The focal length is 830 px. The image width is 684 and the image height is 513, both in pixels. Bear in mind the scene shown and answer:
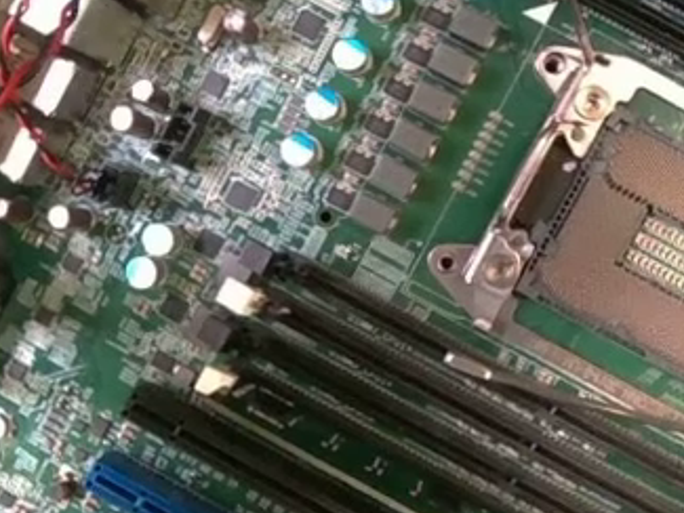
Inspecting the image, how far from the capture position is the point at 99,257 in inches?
8.76

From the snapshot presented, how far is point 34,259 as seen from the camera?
0.225m

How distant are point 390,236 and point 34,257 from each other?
0.093 metres

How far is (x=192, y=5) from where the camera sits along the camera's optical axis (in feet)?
0.710

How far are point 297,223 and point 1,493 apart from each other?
4.17 inches

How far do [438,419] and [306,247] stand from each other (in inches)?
2.18

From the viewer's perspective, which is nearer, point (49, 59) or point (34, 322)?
point (49, 59)

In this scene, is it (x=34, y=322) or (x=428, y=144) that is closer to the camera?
(x=428, y=144)

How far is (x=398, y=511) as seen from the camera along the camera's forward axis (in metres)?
0.208

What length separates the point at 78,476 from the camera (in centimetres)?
22.5

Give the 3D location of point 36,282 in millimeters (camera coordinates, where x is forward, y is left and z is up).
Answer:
(226, 79, -7)

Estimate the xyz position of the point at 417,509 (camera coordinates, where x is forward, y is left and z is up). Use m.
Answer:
(0.208, -0.019, -0.064)

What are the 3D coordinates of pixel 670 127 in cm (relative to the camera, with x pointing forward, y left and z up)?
(19.8, -8.2, 3.2)

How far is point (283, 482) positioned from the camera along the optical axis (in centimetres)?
20.5

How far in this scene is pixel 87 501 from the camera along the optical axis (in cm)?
22.5

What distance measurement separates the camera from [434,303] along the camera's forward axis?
0.209 metres

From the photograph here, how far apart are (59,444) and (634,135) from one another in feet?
0.550

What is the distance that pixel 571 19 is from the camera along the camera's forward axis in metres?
0.201

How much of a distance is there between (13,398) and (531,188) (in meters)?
0.145

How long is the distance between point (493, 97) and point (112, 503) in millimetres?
144
